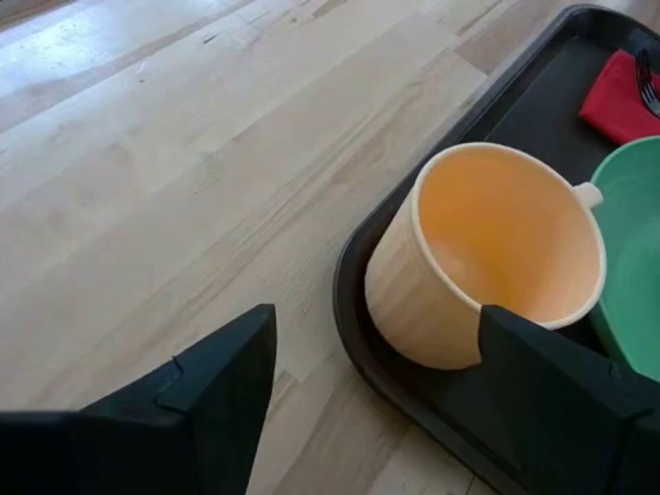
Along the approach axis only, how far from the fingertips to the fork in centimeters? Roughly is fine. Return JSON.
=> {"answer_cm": 31}
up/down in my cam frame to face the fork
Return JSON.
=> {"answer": "up"}
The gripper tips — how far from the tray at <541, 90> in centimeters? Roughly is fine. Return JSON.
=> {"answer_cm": 34}
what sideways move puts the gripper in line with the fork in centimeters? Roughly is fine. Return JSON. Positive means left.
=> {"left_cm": -26}
